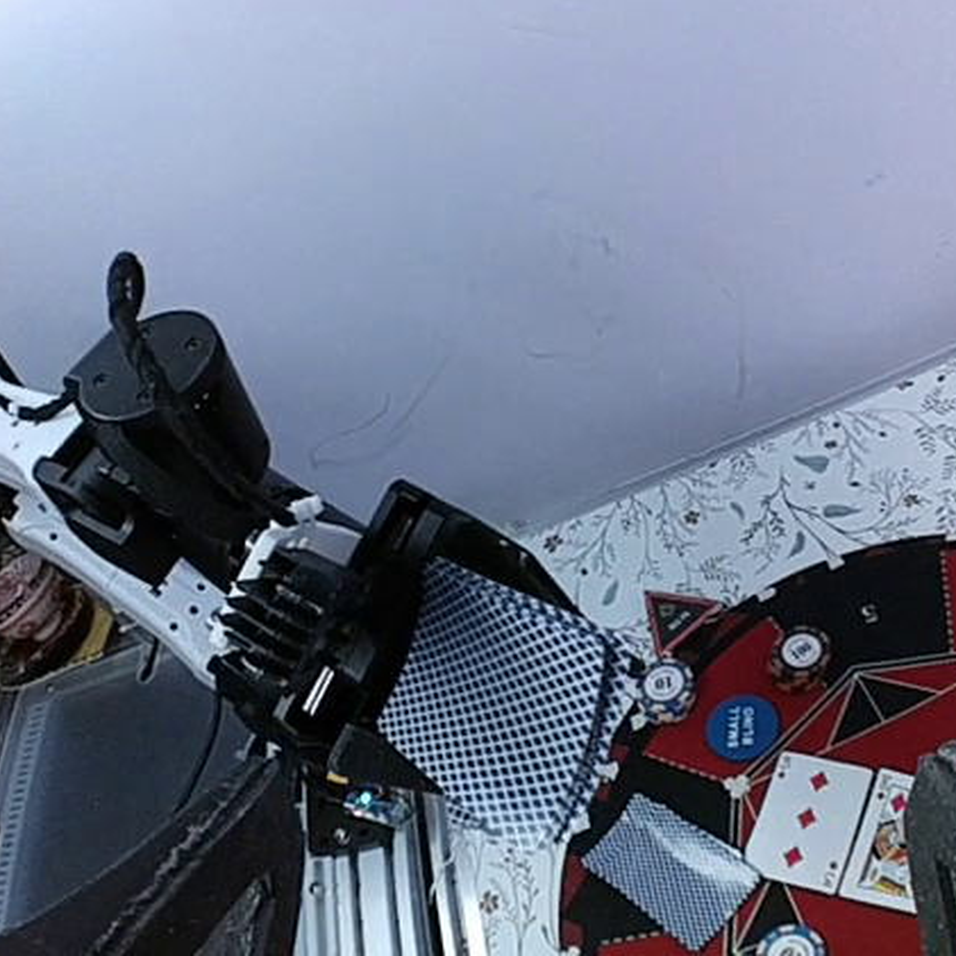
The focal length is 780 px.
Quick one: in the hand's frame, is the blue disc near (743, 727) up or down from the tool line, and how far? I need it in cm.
down by 30.7 centimetres

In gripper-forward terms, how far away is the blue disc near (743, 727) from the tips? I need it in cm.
27.8 centimetres

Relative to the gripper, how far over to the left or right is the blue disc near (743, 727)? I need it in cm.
right by 9.8 centimetres

